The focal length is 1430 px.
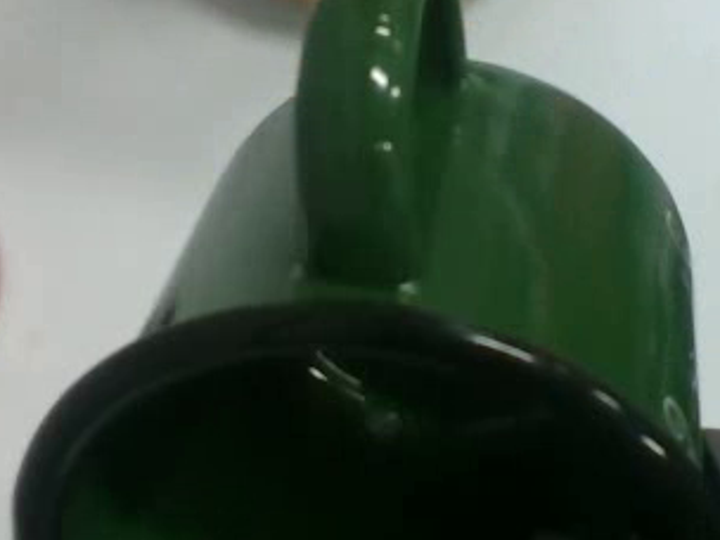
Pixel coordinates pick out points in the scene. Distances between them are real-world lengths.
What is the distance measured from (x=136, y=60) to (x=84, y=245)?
6.0 cm

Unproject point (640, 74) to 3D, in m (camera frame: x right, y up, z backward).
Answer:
(0.088, 0.061, -0.443)

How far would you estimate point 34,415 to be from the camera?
1.431ft

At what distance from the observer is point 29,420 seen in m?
0.436

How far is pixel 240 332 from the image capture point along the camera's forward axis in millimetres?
136

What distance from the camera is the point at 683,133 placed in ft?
1.442

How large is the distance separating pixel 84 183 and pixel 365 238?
324mm

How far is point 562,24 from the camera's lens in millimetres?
446

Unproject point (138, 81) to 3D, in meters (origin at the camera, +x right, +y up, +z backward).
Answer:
(-0.069, 0.059, -0.451)

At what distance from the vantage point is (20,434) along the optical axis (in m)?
0.435

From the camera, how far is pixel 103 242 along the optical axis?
1.460ft

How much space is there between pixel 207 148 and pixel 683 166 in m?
0.148

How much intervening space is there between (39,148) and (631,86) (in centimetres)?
18.5

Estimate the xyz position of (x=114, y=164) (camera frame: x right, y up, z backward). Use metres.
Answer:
(-0.076, 0.033, -0.448)

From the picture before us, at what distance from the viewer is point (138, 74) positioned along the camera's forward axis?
0.452m

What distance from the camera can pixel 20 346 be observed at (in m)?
0.440
